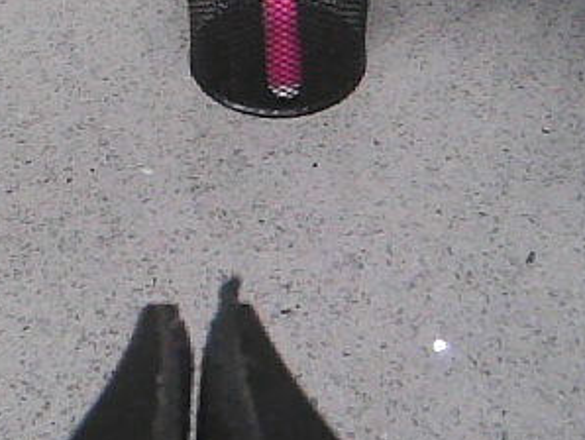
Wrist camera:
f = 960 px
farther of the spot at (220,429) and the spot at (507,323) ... The spot at (507,323).
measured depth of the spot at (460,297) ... 36.4 centimetres.
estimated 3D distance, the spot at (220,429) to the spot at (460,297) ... 28.1 centimetres.
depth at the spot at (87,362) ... 34.0 centimetres.
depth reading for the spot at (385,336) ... 35.2 centimetres.
